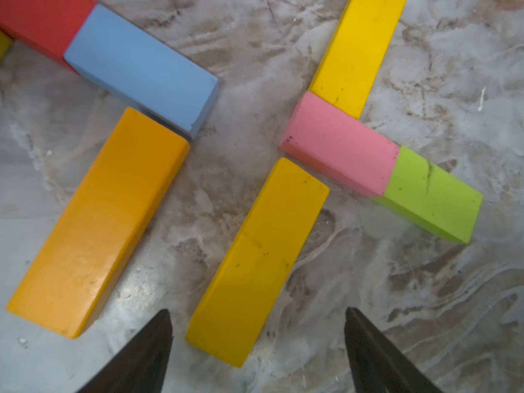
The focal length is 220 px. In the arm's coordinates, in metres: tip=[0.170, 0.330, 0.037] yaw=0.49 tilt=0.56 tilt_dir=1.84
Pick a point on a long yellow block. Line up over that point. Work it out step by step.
Long yellow block: at (256, 262)
Where the gripper would land: (259, 313)
Offset right in the image ≈ -0.002 m
Offset up in the image ≈ 0.022 m
Image right, in the arm's axes = (cos(yaw), sin(yaw)) = (cos(0.49), sin(0.49)) = (0.882, 0.471)
Image up, in the arm's axes = (-sin(yaw), cos(yaw)) = (-0.471, 0.882)
Move = offset right × image right + offset up × image up = -0.002 × (0.882, 0.471) + 0.022 × (-0.471, 0.882) = (-0.012, 0.018) m
New position = tip + move = (0.170, 0.330) + (-0.012, 0.018) = (0.158, 0.348) m
Length of the move = √((-0.012)² + 0.018²) = 0.022 m
Lined up before moving (within 0.02 m)? 0.022 ≥ 0.02, so no
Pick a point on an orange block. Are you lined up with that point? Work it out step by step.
Orange block: at (96, 224)
Where the gripper would land: (259, 313)
Offset right in the image ≈ -0.069 m
Offset up in the image ≈ 0.038 m
Image right, in the arm's axes = (cos(yaw), sin(yaw)) = (cos(0.49), sin(0.49)) = (0.882, 0.471)
Image up, in the arm's axes = (-sin(yaw), cos(yaw)) = (-0.471, 0.882)
Move = offset right × image right + offset up × image up = -0.069 × (0.882, 0.471) + 0.038 × (-0.471, 0.882) = (-0.079, 0.001) m
New position = tip + move = (0.170, 0.330) + (-0.079, 0.001) = (0.091, 0.331) m
Length of the move = √((-0.079)² + 0.001²) = 0.079 m
Lined up (within 0.02 m)? 0.079 ≥ 0.02, so no
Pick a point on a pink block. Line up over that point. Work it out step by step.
Pink block: at (337, 142)
Where the gripper would land: (259, 313)
Offset right in the image ≈ 0.040 m
Offset up in the image ≈ 0.077 m
Image right, in the arm's axes = (cos(yaw), sin(yaw)) = (cos(0.49), sin(0.49)) = (0.882, 0.471)
Image up, in the arm's axes = (-sin(yaw), cos(yaw)) = (-0.471, 0.882)
Move = offset right × image right + offset up × image up = 0.040 × (0.882, 0.471) + 0.077 × (-0.471, 0.882) = (-0.001, 0.087) m
New position = tip + move = (0.170, 0.330) + (-0.001, 0.087) = (0.169, 0.417) m
Length of the move = √((-0.001)² + 0.087²) = 0.087 m
Lined up before moving (within 0.02 m)? 0.087 ≥ 0.02, so no
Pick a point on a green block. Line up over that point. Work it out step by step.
Green block: at (433, 194)
Where the gripper would land: (259, 313)
Offset right in the image ≈ 0.098 m
Offset up in the image ≈ 0.053 m
Image right, in the arm's axes = (cos(yaw), sin(yaw)) = (cos(0.49), sin(0.49)) = (0.882, 0.471)
Image up, in the arm's axes = (-sin(yaw), cos(yaw)) = (-0.471, 0.882)
Move = offset right × image right + offset up × image up = 0.098 × (0.882, 0.471) + 0.053 × (-0.471, 0.882) = (0.061, 0.093) m
New position = tip + move = (0.170, 0.330) + (0.061, 0.093) = (0.231, 0.423) m
Length of the move = √(0.061² + 0.093²) = 0.111 m
Lined up before moving (within 0.02 m)? 0.111 ≥ 0.02, so no
